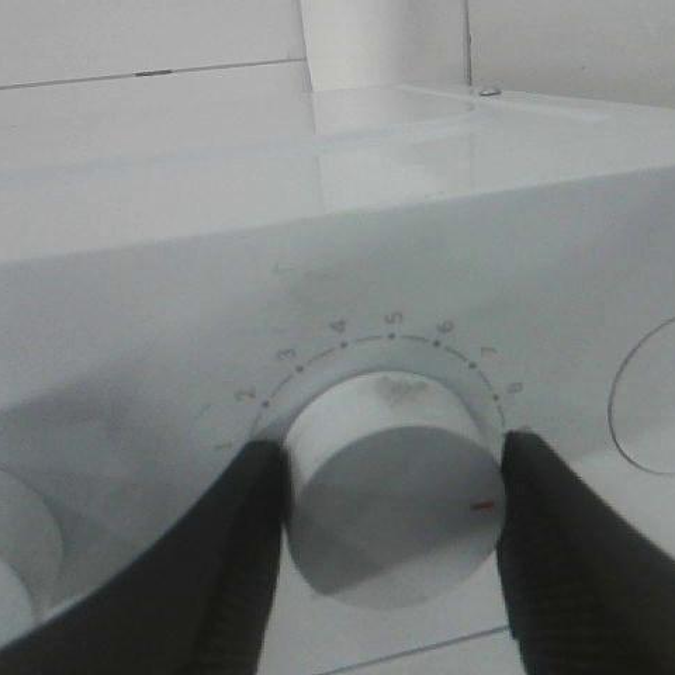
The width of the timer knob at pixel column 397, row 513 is 1.2 inches.
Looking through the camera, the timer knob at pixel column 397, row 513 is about 4.2 inches away.
